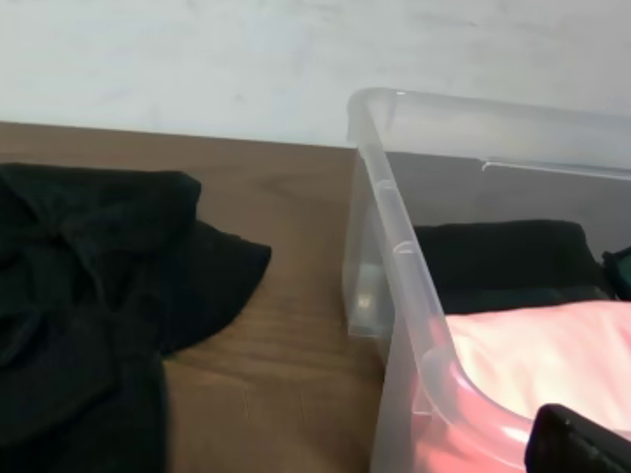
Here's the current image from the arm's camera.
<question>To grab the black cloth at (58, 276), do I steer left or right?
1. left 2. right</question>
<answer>1</answer>
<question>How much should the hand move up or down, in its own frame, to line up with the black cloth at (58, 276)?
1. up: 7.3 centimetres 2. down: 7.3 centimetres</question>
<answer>2</answer>
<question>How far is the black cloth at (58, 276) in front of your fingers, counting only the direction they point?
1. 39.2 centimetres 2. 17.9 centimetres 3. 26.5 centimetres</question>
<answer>2</answer>
